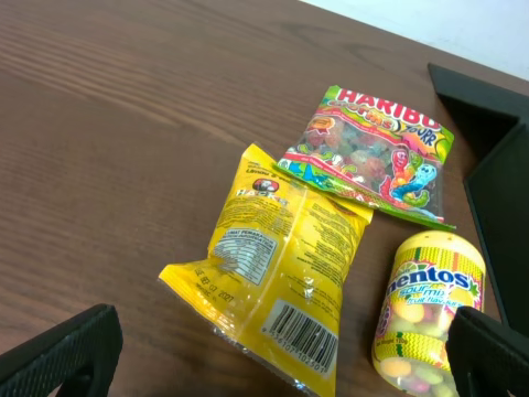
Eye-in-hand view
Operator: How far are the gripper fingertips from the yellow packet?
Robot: Roughly 4 in.
